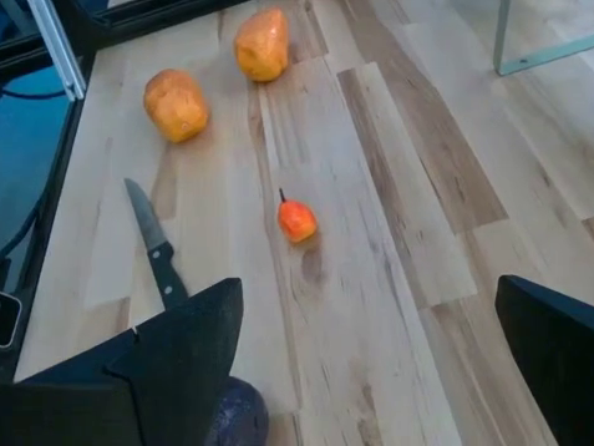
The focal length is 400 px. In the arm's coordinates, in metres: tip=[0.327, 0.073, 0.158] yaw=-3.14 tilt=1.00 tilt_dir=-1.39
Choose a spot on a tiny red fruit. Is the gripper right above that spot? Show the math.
Tiny red fruit: at (295, 221)
Going straight down, the gripper lands at: (430, 410)
Error right in the image: about -0.083 m
Error up in the image: about 0.133 m
Image right, in the arm's axes = (cos(yaw), sin(yaw)) = (cos(-3.14), sin(-3.14)) = (-1.000, -0.002)
Image up, in the arm's axes = (-sin(yaw), cos(yaw)) = (0.002, -1.000)
Move = error right * image right + error up * image up = -0.083 * (-1.000, -0.002) + 0.133 * (0.002, -1.000) = (0.083, -0.133) m
New position = tip + move = (0.327, 0.073) + (0.083, -0.133) = (0.410, -0.060) m
Length of the move = sqrt(0.083^2 + (-0.133)^2) = 0.157 m
Lined up (within 0.02 m)? 0.157 >= 0.02, so no
